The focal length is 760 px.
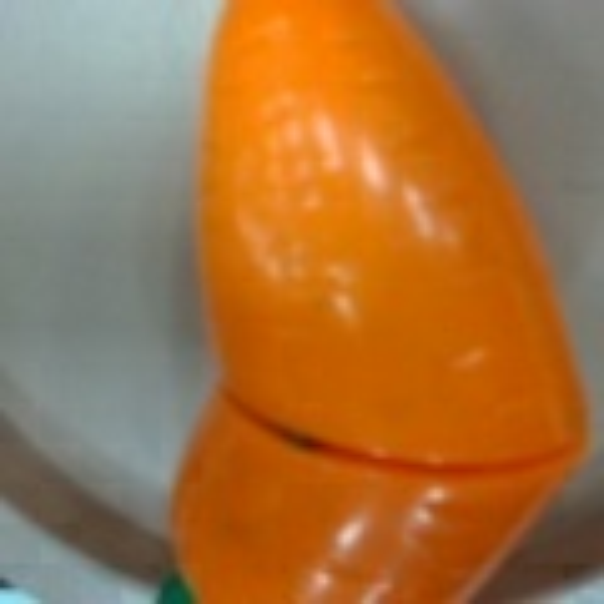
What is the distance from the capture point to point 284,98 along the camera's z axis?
0.079 meters

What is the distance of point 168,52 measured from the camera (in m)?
0.088

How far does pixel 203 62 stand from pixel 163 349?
37 millimetres

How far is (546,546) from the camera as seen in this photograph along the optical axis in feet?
0.331

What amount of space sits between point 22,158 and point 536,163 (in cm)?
6.1

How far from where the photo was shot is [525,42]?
8.5 cm

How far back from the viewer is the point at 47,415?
4.07 inches

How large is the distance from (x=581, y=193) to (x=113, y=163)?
5.6 cm

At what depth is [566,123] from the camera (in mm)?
87

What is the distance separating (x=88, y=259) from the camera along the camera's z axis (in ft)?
0.320

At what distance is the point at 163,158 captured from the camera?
0.092m

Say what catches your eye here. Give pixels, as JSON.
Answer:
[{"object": "carrot", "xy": [380, 304]}]

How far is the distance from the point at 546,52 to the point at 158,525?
7.7 centimetres

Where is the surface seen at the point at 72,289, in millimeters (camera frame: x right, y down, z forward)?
(-33, -5, 99)

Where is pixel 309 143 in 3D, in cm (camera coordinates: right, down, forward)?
(-0.2, -1.9, 7.9)
